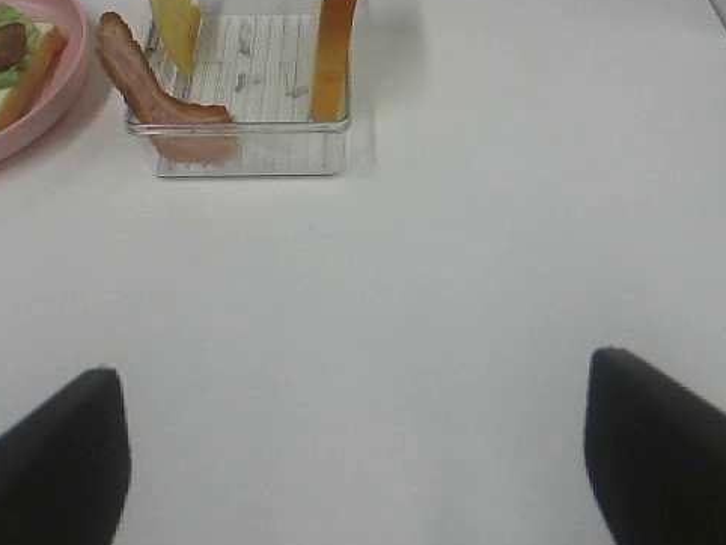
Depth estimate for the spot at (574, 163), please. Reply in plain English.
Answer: In camera coordinates, the spot at (574, 163) has a depth of 47.7cm.
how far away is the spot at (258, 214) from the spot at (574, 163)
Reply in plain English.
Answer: The estimated distance from the spot at (258, 214) to the spot at (574, 163) is 20.2cm.
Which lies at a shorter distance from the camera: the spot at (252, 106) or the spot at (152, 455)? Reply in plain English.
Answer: From the camera's viewpoint, the closer of the spot at (252, 106) and the spot at (152, 455) is the spot at (152, 455).
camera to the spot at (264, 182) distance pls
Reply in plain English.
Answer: The distance between the camera and the spot at (264, 182) comes out to 46.9cm.
